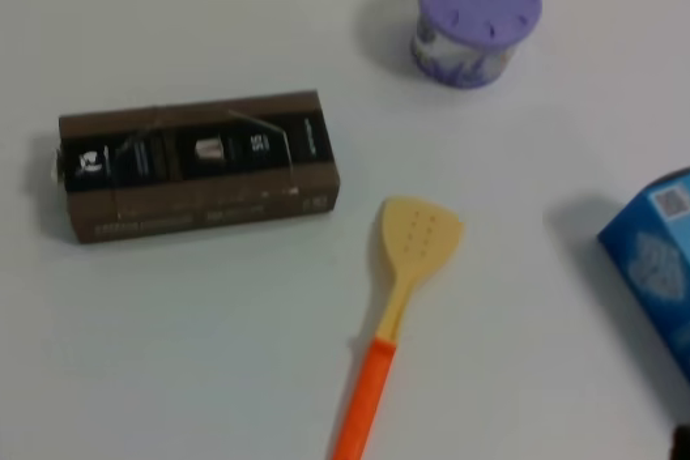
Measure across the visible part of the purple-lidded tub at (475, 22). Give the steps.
Actual size ~ 7.2 cm
Edge pixels: (416, 30), (533, 30)
Size in pixels = 533 - 416 = 117 px
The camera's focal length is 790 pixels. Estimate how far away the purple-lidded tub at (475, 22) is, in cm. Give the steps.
Distance = focal length * actual size / size in pixels = 790 * 7.2 / 117 = 48.6 cm
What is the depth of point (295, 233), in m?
0.475
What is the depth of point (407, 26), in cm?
55.2
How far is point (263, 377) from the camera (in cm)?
43.5
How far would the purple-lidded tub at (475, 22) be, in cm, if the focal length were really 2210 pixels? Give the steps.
Distance = focal length * actual size / size in pixels = 2210 * 7.2 / 117 = 136.0 cm
